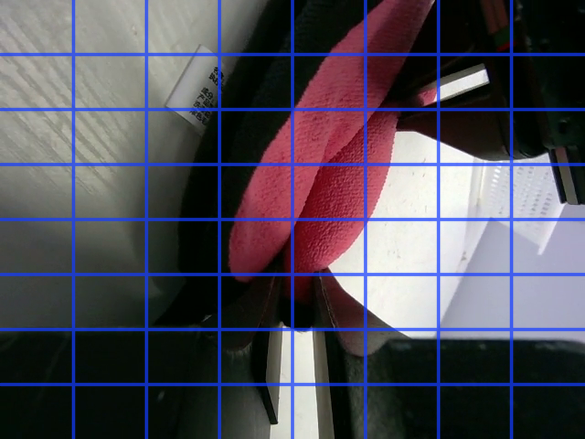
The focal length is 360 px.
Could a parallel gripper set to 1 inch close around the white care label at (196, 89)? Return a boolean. True
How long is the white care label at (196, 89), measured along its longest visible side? ~0.8 inches
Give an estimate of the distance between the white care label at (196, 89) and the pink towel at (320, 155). ~1.7 inches
